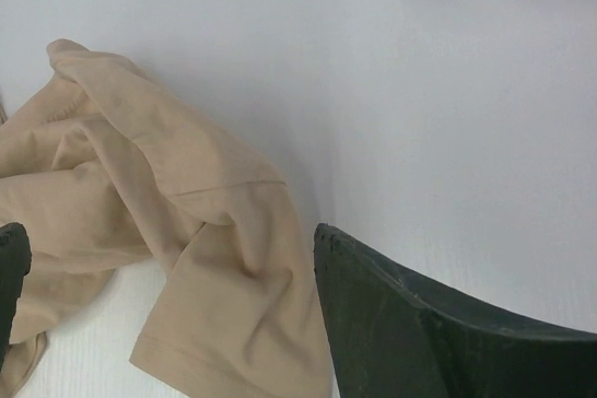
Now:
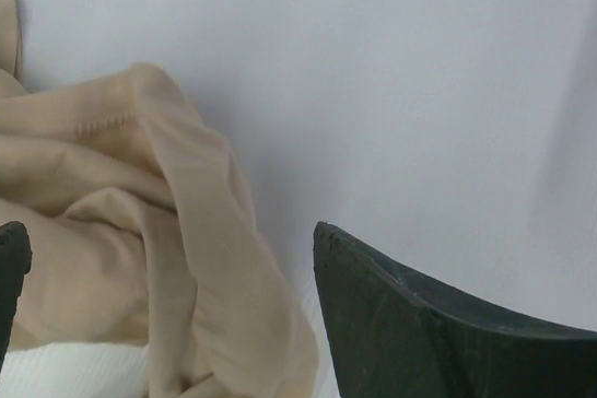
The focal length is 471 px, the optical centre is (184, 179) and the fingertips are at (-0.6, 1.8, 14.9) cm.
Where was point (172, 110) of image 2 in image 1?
[78, 52]
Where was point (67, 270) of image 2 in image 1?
[54, 194]
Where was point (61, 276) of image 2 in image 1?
[52, 200]
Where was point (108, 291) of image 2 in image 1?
[85, 191]
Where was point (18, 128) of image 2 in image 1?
[5, 144]
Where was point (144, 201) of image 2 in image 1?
[87, 122]
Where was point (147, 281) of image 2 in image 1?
[105, 168]
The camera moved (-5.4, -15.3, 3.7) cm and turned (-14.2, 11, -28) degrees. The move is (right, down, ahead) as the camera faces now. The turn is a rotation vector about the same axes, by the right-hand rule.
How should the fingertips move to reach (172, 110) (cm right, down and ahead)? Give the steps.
In image 1: (78, 52)
Lens distortion: small
Corrected for the turn = (78, 52) rotated by (14.2, -11, 28) degrees = (80, -159)
Disparity in y = -159 - 110 = -269 px
Pixels from centre = -159 - 179 = -338 px
Depth = (focal length · move down - pixels from centre · move ahead) / disparity = (471 · (-15.3) - (-338) · 3.7) / (-269) = (-7206.3 - (-1250.6)) / (-269) = -5955.7 / (-269) = 22.1 cm
Right of the camera = (x - centre x) · depth / focal length = (172 - 184) · 22.1 / 471 = -0.6 cm
Down from the camera = (y - centre y) · depth / focal length = (110 - 179) · 22.1 / 471 = -3.2 cm
From the fingertips = (right, down, depth) - fingertips = (-0.6, -3.2, 22.1) - (-0.6, 1.8, 14.9) = (0.0, -5.0, 7.2) cm
If I closed now, would that point be between the fingertips? no
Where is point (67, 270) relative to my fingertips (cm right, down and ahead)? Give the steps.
In image 1: (54, 194)
Lens distortion: small
Corrected for the turn = (54, 194) rotated by (14.2, -11, 28) degrees = (-15, -18)
Disparity in y = -18 - 270 = -288 px
Pixels from centre = -18 - 179 = -197 px
Depth = (focal length · move down - pixels from centre · move ahead) / disparity = (471 · (-15.3) - (-197) · 3.7) / (-288) = (-7206.3 - (-728.9)) / (-288) = -6477.4 / (-288) = 22.5 cm
Right of the camera = (x - centre x) · depth / focal length = (67 - 184) · 22.5 / 471 = -5.6 cm
Down from the camera = (y - centre y) · depth / focal length = (270 - 179) · 22.5 / 471 = 4.3 cm
From the fingertips = (right, down, depth) - fingertips = (-5.6, 4.3, 22.5) - (-0.6, 1.8, 14.9) = (-5.0, 2.5, 7.6) cm
If I closed now, would that point be between the fingertips? no
